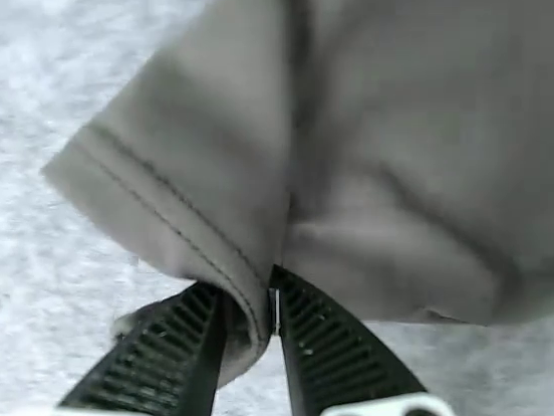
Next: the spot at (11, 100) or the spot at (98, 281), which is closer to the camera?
spot at (11, 100)

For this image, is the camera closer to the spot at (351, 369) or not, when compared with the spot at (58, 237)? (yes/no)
yes

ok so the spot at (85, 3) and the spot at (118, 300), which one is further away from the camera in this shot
spot at (118, 300)

